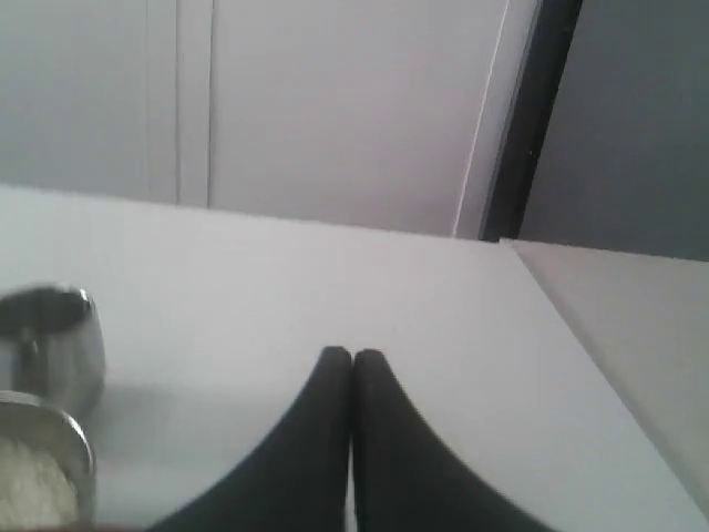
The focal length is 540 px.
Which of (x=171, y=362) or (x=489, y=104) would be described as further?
(x=489, y=104)

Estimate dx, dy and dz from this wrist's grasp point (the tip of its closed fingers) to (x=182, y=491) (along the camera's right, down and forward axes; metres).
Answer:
(-0.112, 0.134, 0.244)

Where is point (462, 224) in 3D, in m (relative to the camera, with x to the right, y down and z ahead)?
(0.237, -0.034, 1.183)

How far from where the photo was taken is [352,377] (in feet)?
0.332

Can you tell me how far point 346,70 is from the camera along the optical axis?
1.036 metres

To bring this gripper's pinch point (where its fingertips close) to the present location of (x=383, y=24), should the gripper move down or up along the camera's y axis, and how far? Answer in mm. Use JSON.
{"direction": "up", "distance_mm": 427}

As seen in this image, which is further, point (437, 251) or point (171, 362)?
point (437, 251)

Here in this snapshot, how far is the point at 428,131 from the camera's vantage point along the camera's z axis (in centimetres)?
110.9

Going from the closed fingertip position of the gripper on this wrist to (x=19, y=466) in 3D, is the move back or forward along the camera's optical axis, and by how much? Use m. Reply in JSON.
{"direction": "forward", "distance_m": 0.190}

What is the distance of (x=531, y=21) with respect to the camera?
3.399 ft

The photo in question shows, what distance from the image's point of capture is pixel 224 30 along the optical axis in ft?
3.264

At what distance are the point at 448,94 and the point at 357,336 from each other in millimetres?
684

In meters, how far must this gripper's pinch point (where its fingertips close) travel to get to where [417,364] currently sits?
0.410

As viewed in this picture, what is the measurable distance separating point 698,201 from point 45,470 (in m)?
1.180

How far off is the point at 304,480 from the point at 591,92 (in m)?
1.158

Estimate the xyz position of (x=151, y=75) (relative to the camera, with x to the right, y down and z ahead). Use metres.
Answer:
(-0.374, -0.304, 1.020)

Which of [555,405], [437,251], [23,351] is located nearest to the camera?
[23,351]

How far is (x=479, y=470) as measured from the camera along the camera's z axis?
1.311 ft

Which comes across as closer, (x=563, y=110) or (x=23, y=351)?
(x=23, y=351)

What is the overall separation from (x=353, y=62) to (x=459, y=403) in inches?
29.25

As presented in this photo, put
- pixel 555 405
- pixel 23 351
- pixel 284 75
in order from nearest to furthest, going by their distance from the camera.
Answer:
pixel 23 351
pixel 555 405
pixel 284 75

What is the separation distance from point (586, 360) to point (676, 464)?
0.136 metres

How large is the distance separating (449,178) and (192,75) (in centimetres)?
54.9

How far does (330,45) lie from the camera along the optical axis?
3.333 feet

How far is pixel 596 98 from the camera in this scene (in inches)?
42.43

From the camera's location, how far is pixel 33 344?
358 mm

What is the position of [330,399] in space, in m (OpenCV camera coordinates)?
(-0.004, 0.027, 0.091)
